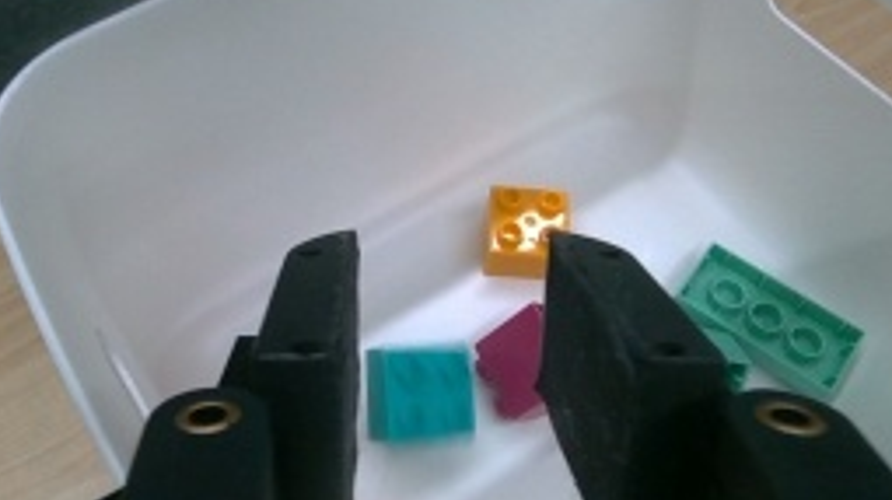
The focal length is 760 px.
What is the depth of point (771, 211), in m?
0.311
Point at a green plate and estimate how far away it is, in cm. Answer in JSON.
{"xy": [771, 319], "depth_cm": 29.1}
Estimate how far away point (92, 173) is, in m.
0.205
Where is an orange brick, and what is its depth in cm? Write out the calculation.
Location: (529, 229)
Edges: (528, 187), (528, 277)
Apparent size = 277 - 187 = 90 px
Real size ~ 3.6 cm
Depth = focal length * real size / apparent size = 760 * 3.6 / 90 = 30.4 cm
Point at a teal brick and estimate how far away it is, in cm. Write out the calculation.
Location: (418, 393)
Edges: (419, 348), (425, 442)
Apparent size = sqrt((425 - 419)**2 + (442 - 348)**2) = 94 px
Real size ~ 3.2 cm
Depth = focal length * real size / apparent size = 760 * 3.2 / 94 = 25.9 cm
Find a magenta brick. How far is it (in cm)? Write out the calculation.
Location: (508, 358)
Edges: (507, 418), (511, 316)
Apparent size = sqrt((511 - 507)**2 + (418 - 316)**2) = 102 px
Real size ~ 3.6 cm
Depth = focal length * real size / apparent size = 760 * 3.6 / 102 = 26.8 cm
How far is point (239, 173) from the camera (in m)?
0.249
